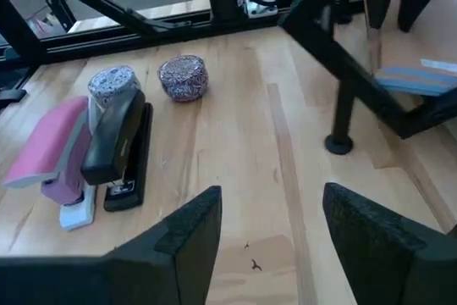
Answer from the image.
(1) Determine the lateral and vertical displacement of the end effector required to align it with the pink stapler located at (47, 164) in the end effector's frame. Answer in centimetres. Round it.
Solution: Left 18 centimetres, down 3 centimetres
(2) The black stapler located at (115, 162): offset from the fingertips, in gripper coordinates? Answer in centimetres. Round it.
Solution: Left 13 centimetres, down 4 centimetres, forward 13 centimetres
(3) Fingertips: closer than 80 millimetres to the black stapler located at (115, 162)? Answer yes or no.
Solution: No
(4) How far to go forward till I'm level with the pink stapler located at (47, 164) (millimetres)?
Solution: Approx. 110 millimetres
